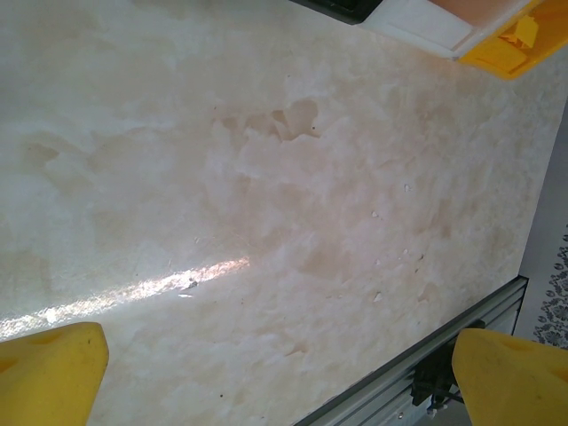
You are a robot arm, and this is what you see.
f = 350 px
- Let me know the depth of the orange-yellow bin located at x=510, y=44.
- About 29.9cm
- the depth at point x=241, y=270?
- About 24.1cm
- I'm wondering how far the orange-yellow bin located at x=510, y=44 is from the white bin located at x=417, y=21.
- About 13.6cm
